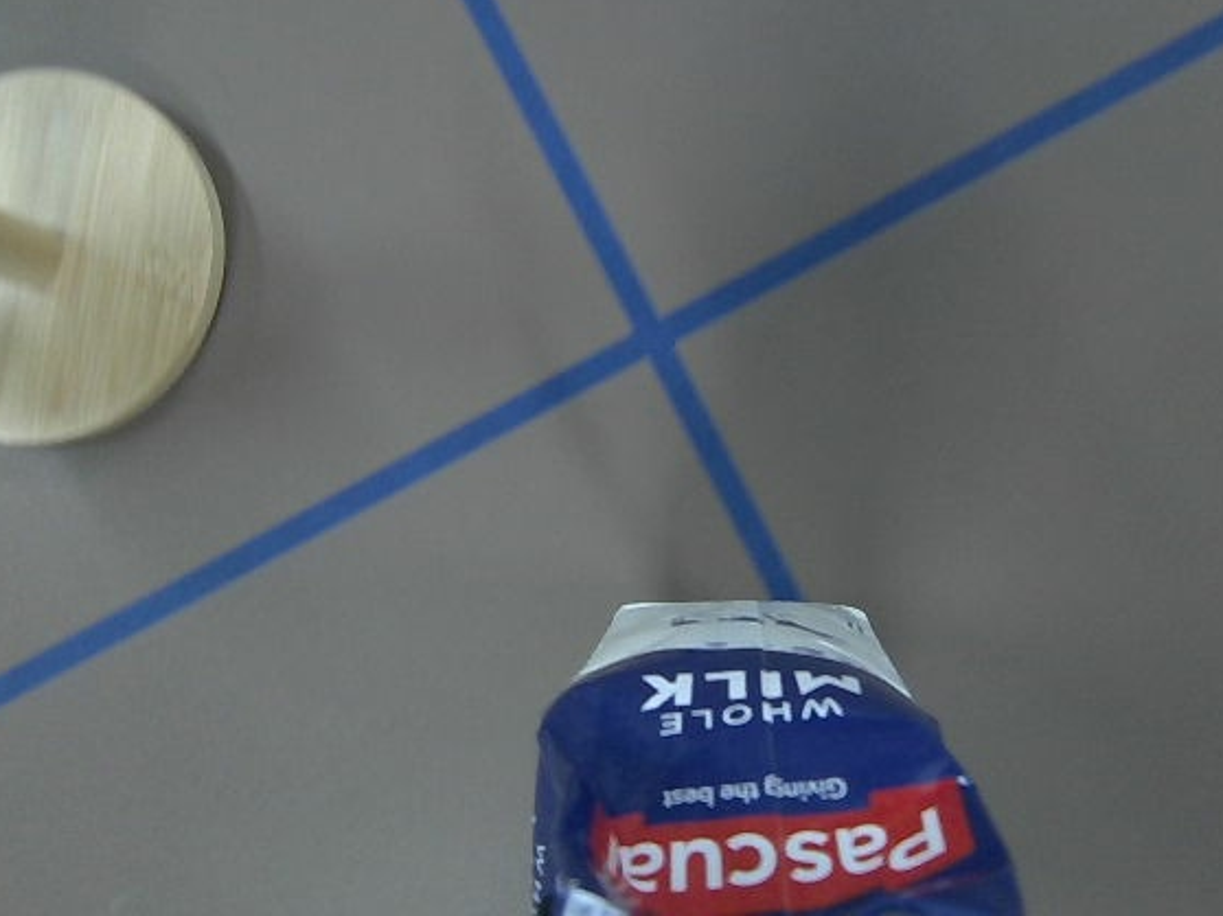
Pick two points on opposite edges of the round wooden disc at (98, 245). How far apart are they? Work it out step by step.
Real size ≈ 12.2 cm
Opposite edges: (98, 77), (98, 430)
Size in pixels = 430 - 77 = 353 px
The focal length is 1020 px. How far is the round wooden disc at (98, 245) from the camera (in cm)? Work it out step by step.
Distance from the camera = focal length × real size / size in pixels = 1020 × 12.2 / 353 = 35.3 cm
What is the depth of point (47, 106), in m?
0.352
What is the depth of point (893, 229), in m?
0.354
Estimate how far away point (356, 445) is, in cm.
35.4
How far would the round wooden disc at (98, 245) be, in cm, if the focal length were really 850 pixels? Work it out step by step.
Distance from the camera = focal length × real size / size in pixels = 850 × 12.2 / 353 = 29.4 cm
